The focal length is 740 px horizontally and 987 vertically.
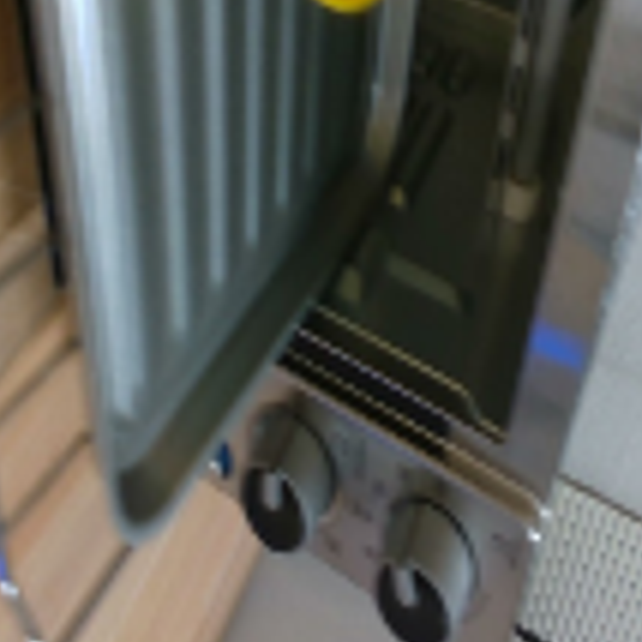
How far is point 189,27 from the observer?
194 millimetres

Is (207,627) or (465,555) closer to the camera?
(465,555)

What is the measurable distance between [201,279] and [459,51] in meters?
0.218

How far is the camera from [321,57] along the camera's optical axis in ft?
0.907

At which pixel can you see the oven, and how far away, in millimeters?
[495,291], 309 millimeters

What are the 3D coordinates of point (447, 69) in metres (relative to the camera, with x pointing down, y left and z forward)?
(-0.100, -0.067, 0.393)

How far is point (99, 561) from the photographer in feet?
1.388

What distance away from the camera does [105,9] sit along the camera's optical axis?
164 millimetres

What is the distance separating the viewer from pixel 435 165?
0.355 meters

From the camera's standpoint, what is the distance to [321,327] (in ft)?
0.963

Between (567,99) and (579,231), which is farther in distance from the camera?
(567,99)

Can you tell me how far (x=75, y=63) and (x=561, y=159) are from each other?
0.235 metres

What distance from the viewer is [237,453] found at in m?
0.314

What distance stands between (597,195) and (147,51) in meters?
0.134

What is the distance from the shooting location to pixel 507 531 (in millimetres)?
271

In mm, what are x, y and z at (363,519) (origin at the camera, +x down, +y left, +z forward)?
(60, -17, 302)

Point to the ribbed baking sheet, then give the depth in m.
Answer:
[201, 201], 0.221 m

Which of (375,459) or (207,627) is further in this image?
(207,627)

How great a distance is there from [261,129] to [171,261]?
0.173 ft
